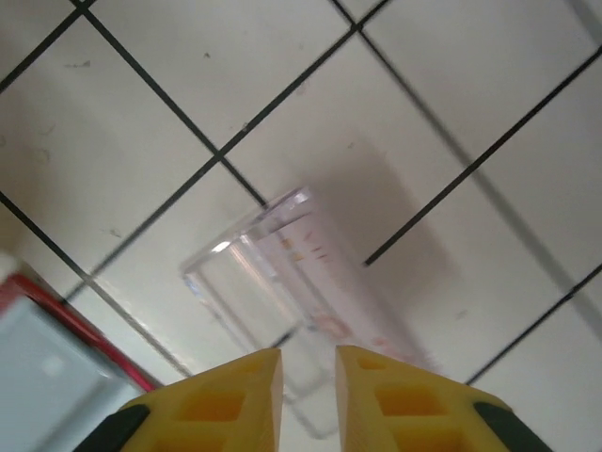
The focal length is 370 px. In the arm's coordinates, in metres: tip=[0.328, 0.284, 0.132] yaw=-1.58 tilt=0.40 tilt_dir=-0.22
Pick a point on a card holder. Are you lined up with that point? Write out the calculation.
Card holder: at (273, 282)
Going straight down, the gripper lands at: (288, 278)
Offset right in the picture ≈ -0.009 m
Offset up in the picture ≈ -0.003 m
Picture right, in the arm's axes = (cos(yaw), sin(yaw)) = (cos(-1.58), sin(-1.58)) = (-0.009, -1.000)
Picture up, in the arm's axes = (-sin(yaw), cos(yaw)) = (1.000, -0.009)
Move = offset right × picture right + offset up × picture up = -0.009 × (-0.009, -1.000) + (-0.003) × (1.000, -0.009) = (-0.003, 0.009) m
Goal = tip + move = (0.328, 0.284) + (-0.003, 0.009) = (0.325, 0.293) m
Length of the move = √((-0.003)² + 0.009²) = 0.009 m
Lined up (within 0.02 m)? 0.009 < 0.02, so yes
